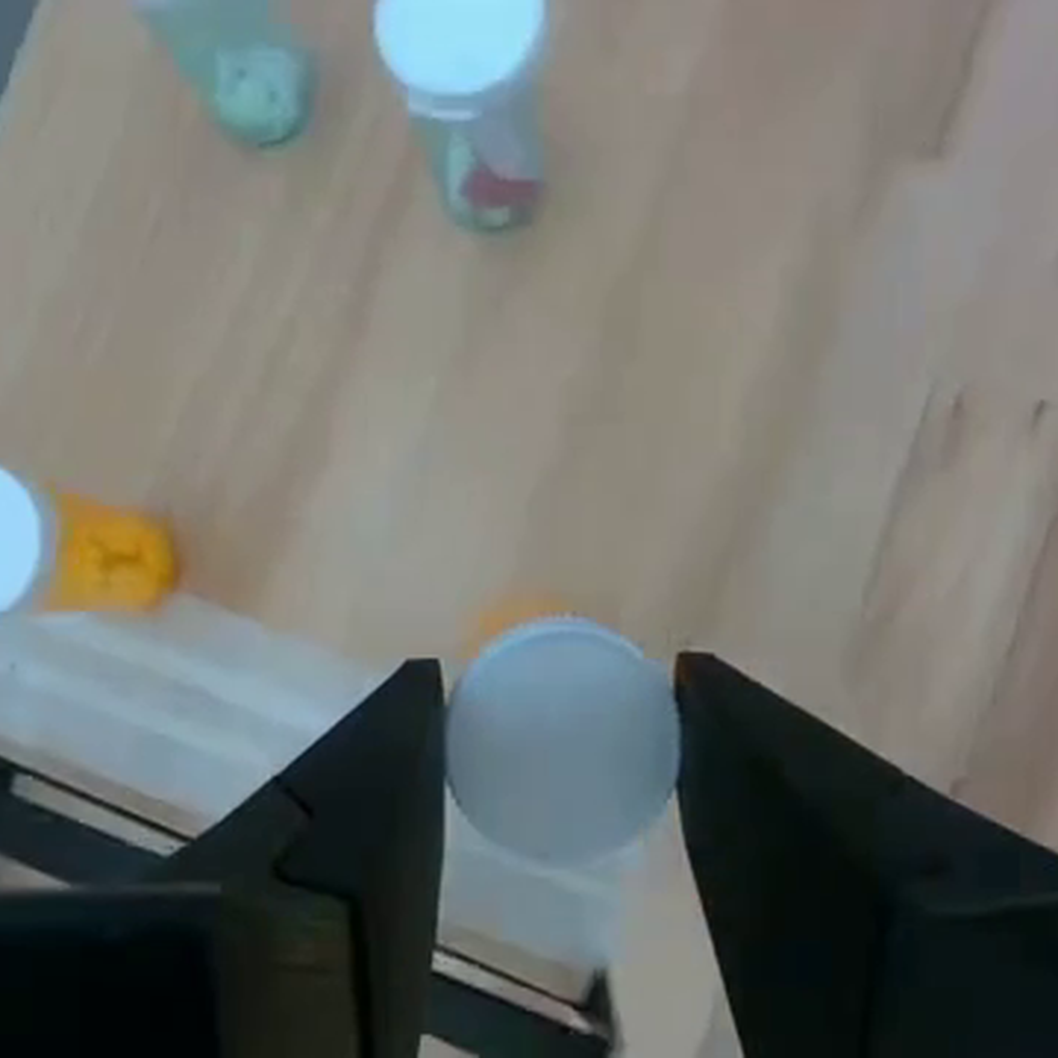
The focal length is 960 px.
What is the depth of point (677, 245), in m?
0.202
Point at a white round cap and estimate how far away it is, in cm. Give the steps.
Position in the image: (559, 739)
Opposite edges: (564, 618), (564, 865)
Apparent span = 865 − 618 = 247 px
True span ≈ 2.7 cm
Depth = focal length × true span / apparent span = 960 × 2.7 / 247 = 10.5 cm
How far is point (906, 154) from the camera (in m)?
0.345
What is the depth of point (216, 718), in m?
0.203
